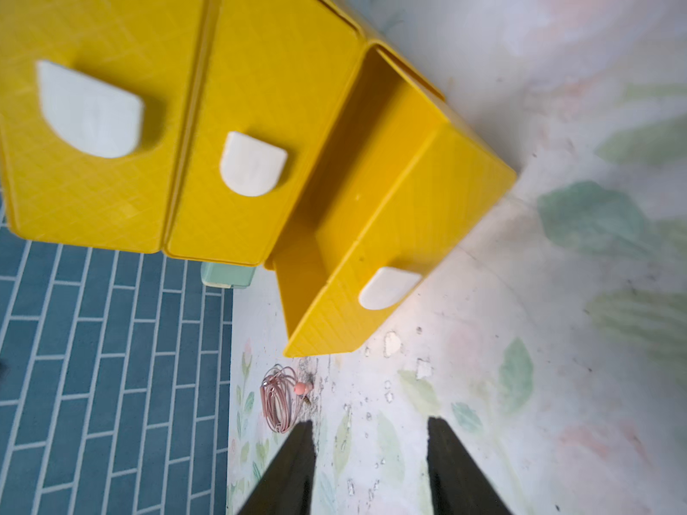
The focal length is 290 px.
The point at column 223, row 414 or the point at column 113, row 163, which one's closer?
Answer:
point at column 113, row 163
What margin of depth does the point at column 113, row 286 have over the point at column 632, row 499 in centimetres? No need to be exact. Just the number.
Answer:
50
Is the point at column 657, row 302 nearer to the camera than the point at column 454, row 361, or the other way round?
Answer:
point at column 657, row 302
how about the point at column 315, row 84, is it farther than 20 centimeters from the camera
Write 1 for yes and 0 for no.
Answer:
0
